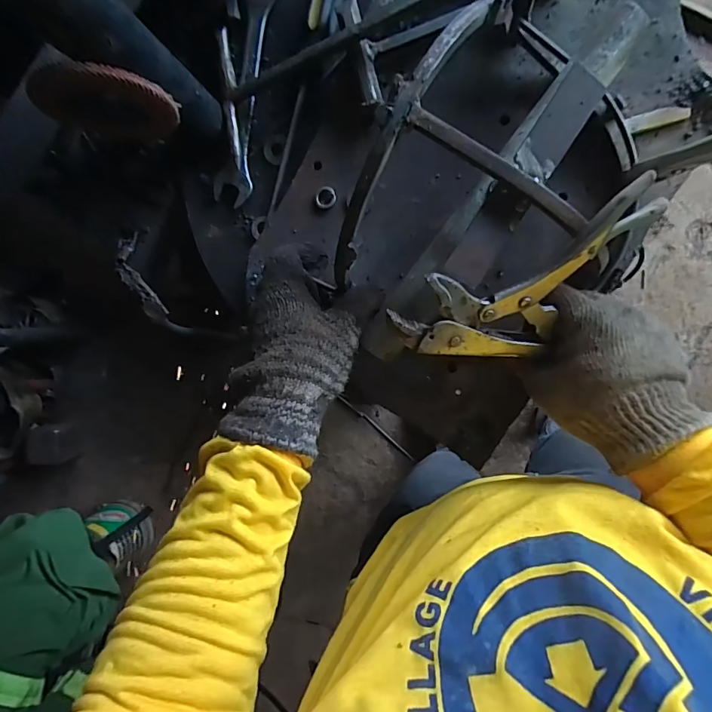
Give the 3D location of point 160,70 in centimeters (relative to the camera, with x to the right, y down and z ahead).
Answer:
(-14.2, -20.7, 32.9)

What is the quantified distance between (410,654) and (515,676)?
50 millimetres

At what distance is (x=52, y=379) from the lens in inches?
51.30

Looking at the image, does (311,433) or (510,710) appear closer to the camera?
(510,710)

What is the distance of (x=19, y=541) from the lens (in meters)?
1.010

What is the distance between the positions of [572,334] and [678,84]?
220 millimetres

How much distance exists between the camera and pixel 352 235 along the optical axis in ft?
1.012

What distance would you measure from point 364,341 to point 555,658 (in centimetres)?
21.8

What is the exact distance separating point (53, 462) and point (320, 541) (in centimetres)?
81.7

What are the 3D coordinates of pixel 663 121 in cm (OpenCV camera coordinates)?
(23.5, -17.9, 34.5)

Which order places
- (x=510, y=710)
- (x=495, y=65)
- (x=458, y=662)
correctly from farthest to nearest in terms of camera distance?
(x=495, y=65)
(x=458, y=662)
(x=510, y=710)

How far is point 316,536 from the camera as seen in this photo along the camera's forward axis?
4.178 ft

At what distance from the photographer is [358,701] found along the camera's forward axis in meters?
0.211

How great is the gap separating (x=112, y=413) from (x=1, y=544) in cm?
46.4

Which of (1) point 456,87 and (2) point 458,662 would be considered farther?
(1) point 456,87

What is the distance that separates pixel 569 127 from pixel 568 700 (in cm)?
30.0

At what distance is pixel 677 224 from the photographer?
3.593ft

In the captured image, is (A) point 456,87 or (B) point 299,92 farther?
(B) point 299,92

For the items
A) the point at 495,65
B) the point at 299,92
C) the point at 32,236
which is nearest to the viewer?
the point at 495,65

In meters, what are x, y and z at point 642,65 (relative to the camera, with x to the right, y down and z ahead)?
(0.220, -0.223, 0.347)

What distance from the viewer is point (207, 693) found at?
252mm

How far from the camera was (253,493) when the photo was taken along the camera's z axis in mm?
285

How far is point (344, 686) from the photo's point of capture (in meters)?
0.218
